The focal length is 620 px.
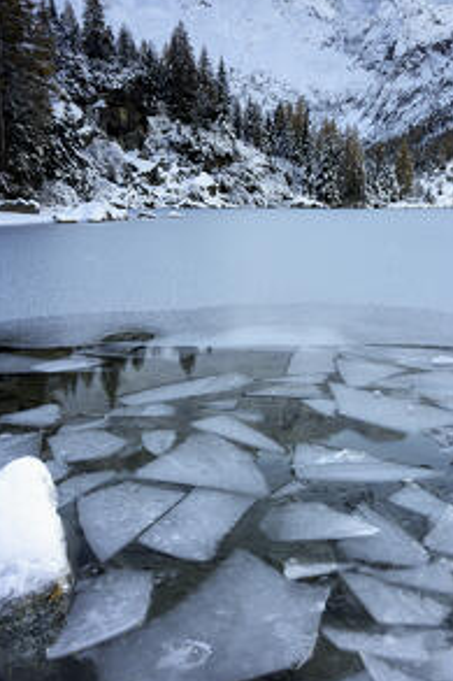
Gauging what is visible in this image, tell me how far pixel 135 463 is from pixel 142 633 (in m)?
1.43

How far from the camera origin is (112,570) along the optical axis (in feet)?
8.56

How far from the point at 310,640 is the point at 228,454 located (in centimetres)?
159

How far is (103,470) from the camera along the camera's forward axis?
3524mm

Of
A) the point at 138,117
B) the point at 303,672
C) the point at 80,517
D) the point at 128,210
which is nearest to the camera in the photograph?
the point at 303,672

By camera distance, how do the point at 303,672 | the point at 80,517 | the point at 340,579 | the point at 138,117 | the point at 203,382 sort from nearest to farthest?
the point at 303,672 → the point at 340,579 → the point at 80,517 → the point at 203,382 → the point at 138,117

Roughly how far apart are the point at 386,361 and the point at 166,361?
2.00 m

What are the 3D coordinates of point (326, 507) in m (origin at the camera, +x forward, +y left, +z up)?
(2.96, -0.49, -0.80)

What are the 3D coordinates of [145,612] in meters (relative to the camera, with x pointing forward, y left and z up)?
(2.34, 0.28, -0.99)

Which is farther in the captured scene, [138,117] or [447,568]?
[138,117]

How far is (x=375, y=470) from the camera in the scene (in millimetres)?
3333

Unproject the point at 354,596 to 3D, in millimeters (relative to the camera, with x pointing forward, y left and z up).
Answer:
(2331, -489, -968)

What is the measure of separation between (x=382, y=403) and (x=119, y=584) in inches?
97.3

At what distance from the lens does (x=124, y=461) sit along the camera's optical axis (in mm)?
3636

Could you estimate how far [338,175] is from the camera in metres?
77.0

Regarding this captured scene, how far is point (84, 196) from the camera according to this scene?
37.7 meters

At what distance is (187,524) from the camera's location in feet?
9.62

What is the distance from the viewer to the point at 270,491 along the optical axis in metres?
3.18

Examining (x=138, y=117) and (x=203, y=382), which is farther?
(x=138, y=117)

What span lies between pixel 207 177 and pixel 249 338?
56.4 meters

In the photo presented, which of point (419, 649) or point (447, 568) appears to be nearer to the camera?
point (419, 649)

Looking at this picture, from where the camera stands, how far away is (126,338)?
6.60 meters

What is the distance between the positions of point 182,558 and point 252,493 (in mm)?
612
